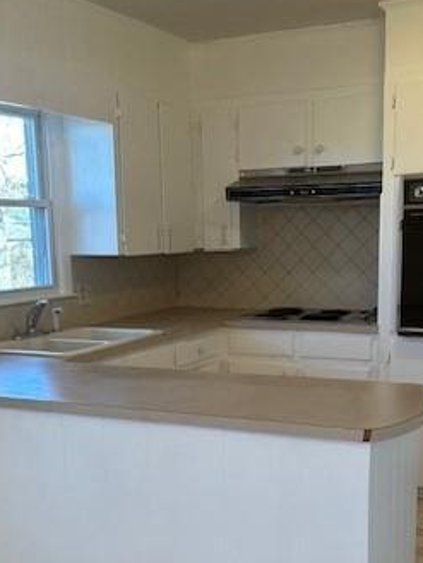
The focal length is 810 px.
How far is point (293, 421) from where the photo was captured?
208cm

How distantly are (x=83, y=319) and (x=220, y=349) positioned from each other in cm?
75

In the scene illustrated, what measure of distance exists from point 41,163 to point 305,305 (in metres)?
1.75

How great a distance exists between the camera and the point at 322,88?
14.6 ft

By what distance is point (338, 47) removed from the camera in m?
4.42

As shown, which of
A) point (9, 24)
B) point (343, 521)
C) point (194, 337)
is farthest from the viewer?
point (194, 337)

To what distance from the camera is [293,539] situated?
213 cm

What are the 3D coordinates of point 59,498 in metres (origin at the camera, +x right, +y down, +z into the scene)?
(-0.48, 0.68, 2.47)

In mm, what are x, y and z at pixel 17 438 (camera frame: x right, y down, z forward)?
(-621, 504, 2539)

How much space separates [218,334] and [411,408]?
7.15ft

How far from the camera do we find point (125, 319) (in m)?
4.58

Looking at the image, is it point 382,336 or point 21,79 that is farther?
point 382,336

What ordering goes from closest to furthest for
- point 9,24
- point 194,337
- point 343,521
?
point 343,521 < point 9,24 < point 194,337

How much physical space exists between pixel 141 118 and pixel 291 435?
2.59m

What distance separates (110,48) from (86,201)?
2.40ft

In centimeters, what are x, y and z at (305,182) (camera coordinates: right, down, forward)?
(50, -52, 440)

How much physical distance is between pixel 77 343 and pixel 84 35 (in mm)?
1419

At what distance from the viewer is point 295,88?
4.53 m

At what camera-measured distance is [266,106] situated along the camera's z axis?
4.60m

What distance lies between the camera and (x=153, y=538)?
2.32m

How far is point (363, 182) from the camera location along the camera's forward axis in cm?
420

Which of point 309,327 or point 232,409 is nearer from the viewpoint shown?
point 232,409

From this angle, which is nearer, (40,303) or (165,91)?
(40,303)
